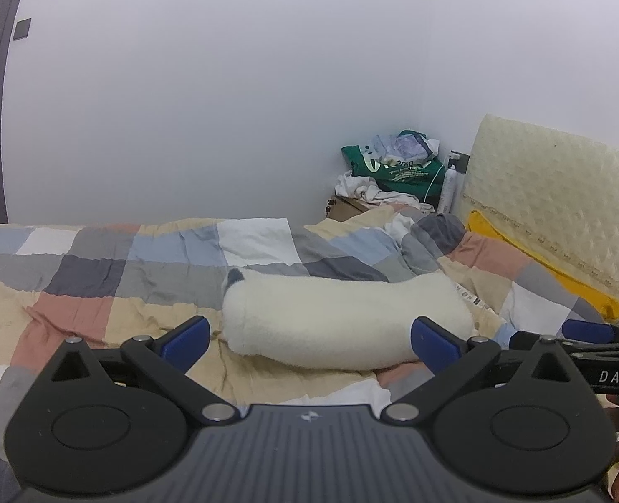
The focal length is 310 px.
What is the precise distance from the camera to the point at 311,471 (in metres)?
0.045

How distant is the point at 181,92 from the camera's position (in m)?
1.134

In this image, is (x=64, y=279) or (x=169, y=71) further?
(x=169, y=71)

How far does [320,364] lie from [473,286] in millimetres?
461

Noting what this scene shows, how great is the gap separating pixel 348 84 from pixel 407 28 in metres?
0.495

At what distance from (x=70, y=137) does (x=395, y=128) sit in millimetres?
1617

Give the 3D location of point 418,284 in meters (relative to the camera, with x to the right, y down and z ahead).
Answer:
(0.200, 0.061, 0.548)

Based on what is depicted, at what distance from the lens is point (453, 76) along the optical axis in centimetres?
125.3

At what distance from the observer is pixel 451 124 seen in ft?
4.385

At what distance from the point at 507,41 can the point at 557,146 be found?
0.626 metres

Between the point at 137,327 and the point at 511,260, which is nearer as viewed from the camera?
the point at 137,327

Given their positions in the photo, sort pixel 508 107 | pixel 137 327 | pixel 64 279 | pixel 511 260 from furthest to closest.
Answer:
pixel 508 107 → pixel 511 260 → pixel 64 279 → pixel 137 327

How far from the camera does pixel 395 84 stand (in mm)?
1392

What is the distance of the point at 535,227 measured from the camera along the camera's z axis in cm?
78.7

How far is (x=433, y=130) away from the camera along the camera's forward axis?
144.4cm

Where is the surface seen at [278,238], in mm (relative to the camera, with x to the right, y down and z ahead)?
(-79, -34, 791)

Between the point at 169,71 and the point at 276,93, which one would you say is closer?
the point at 169,71

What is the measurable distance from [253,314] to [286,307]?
5.0 cm

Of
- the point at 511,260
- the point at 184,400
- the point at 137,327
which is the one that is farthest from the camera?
the point at 511,260

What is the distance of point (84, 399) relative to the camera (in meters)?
0.054

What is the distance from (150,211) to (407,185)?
3.958 feet

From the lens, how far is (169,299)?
21.04 inches

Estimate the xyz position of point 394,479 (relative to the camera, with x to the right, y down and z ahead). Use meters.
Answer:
(0.015, 0.040, 0.042)
